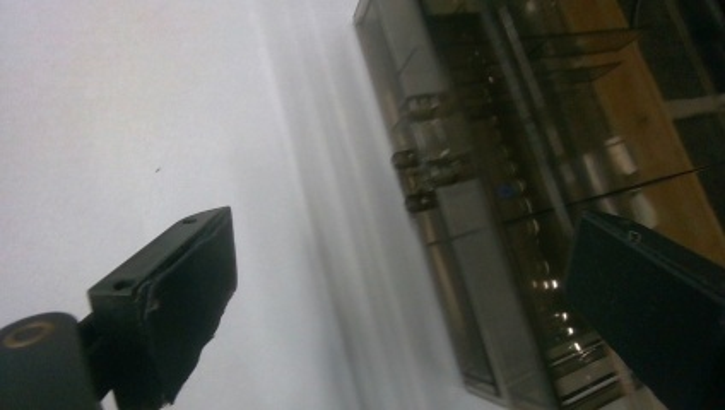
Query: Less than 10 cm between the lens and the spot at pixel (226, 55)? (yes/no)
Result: no
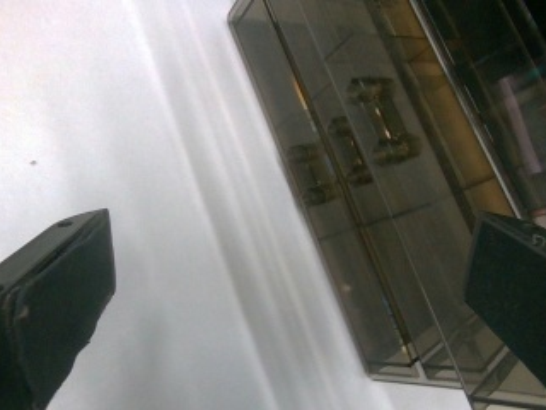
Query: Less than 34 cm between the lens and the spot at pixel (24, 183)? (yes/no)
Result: yes
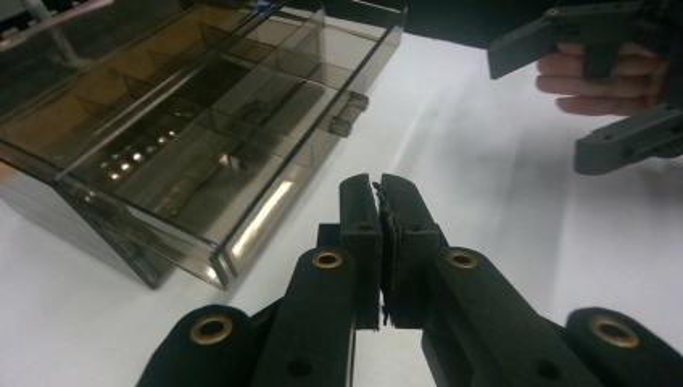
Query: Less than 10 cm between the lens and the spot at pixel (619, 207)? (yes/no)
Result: no
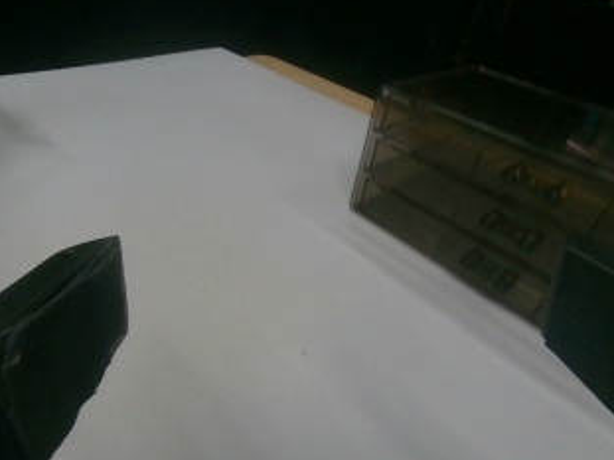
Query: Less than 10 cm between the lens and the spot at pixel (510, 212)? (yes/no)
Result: no
